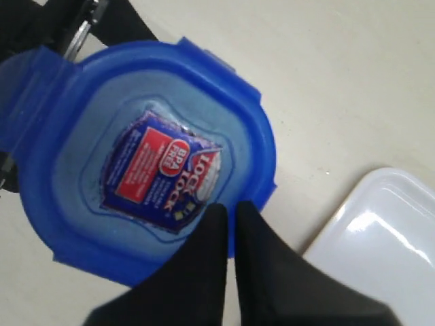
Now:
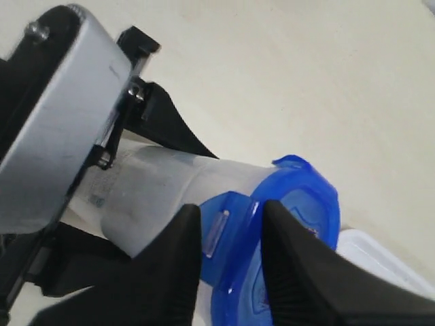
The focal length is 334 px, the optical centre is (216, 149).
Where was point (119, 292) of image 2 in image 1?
on the gripper
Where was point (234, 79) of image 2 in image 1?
[234, 10]
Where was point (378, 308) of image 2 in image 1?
on the gripper
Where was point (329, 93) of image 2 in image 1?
[347, 20]
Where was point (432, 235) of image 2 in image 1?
out of view
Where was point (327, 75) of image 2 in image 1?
out of view
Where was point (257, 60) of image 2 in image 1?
out of view
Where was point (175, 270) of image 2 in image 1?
on the gripper
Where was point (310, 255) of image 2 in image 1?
on the gripper
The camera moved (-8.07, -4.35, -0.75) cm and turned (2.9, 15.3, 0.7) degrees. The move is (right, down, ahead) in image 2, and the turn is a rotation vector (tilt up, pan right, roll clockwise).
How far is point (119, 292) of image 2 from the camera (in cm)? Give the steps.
Same point in image 1: it moves with the camera, so can't triangulate
Estimated depth: about 6.3 cm
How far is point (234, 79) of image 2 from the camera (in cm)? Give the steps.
Same point in image 1: (234, 10)
Lens distortion: small
Corrected for the turn = (234, 10) rotated by (-2.9, -15.3, -0.7) degrees = (143, 27)
Disparity in x = 143 - 234 = -91 px
Pixels from centre = 143 - 216 = -73 px
Depth = (focal length * move right - pixels from centre * move ahead) / disparity = (334 * (-8.07) - (-73) * (-0.75)) / (-91) = (-2695.38 - 54.75) / (-91) = -2750.13 / (-91) = 30.2 cm
